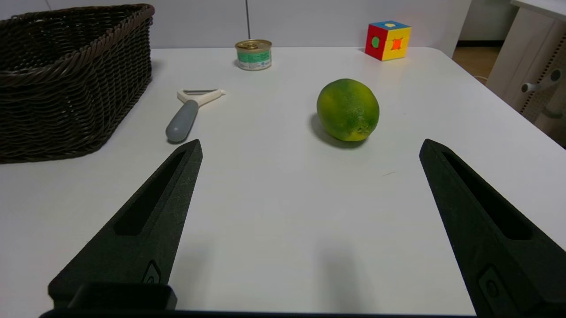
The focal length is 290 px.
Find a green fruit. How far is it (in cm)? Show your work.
Position in the image: (348, 110)
Endpoints: (316, 110), (379, 110)
Apparent span = 379 - 316 = 63 px
Physical span ≈ 6.7 cm
Distance from the camera = focal length * physical span / apparent span = 290 * 6.7 / 63 = 30.8 cm
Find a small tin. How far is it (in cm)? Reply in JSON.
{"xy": [253, 54], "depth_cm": 49.4}
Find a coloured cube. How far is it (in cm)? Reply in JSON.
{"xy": [388, 40], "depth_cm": 52.4}
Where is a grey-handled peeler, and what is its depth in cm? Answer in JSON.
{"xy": [183, 119], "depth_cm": 35.0}
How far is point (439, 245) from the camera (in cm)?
22.7
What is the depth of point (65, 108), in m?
0.28
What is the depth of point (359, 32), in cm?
60.4
